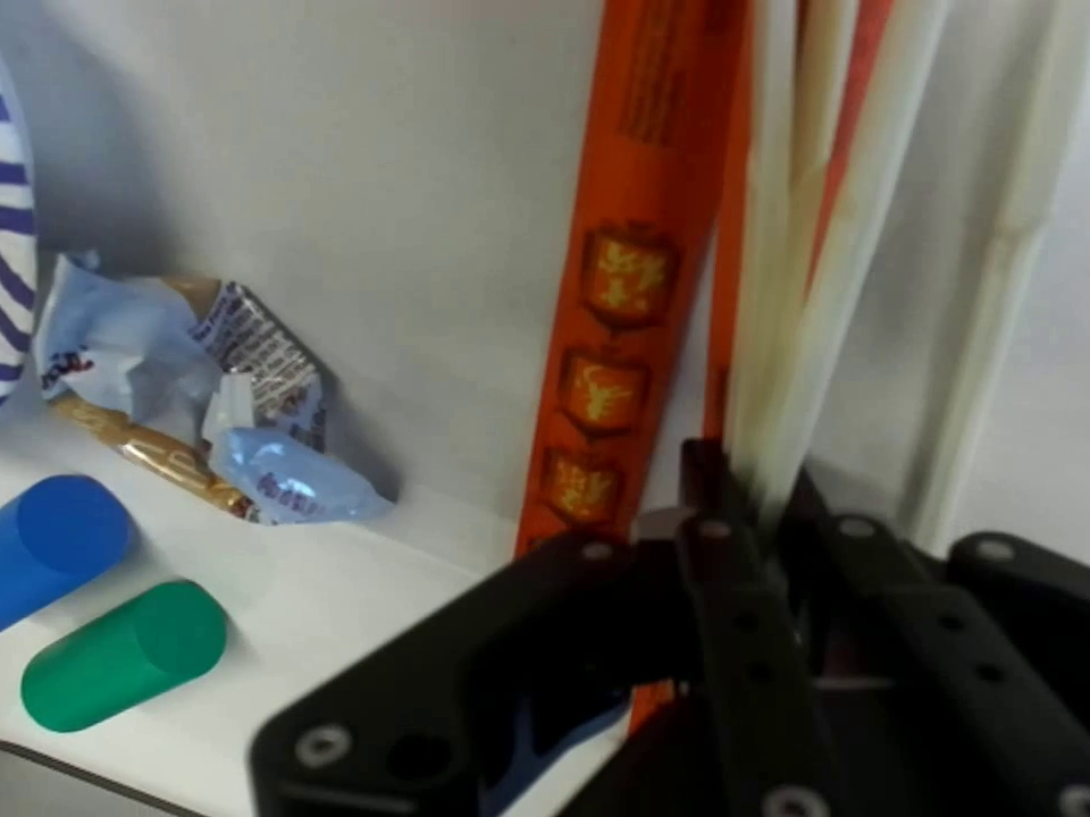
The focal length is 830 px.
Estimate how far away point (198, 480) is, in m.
0.185
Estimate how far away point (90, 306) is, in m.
0.163
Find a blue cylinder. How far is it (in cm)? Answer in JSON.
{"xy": [22, 555], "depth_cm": 21.5}
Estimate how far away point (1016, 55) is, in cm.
14.3
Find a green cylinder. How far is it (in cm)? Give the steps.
Location: (123, 658)
Edges: (24, 707), (223, 608)
Size in pixels = sqrt((223 - 24)^2 + (707 - 608)^2) = 222 px
Real size: about 6.5 cm
Distance from the camera = focal length * real size / size in pixels = 830 * 6.5 / 222 = 24.3 cm
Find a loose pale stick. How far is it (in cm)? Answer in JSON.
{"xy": [1007, 238], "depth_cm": 15.8}
